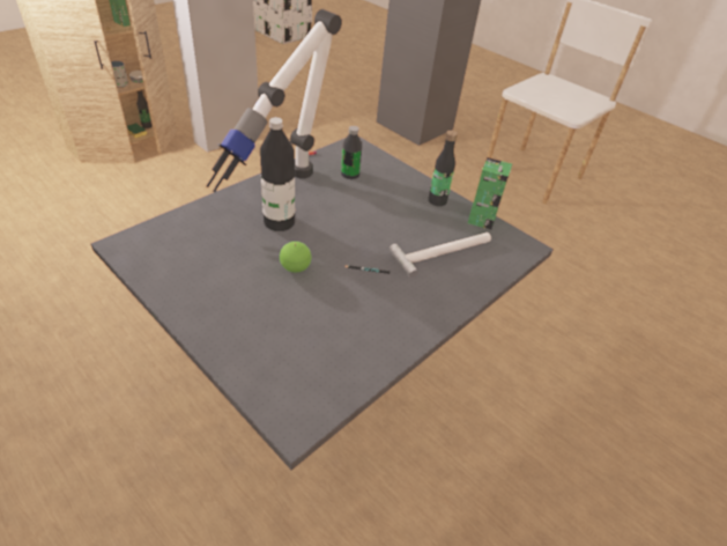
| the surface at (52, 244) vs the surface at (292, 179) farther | the surface at (52, 244) |
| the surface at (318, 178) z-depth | 1.7 metres |
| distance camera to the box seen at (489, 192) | 1.5 metres |
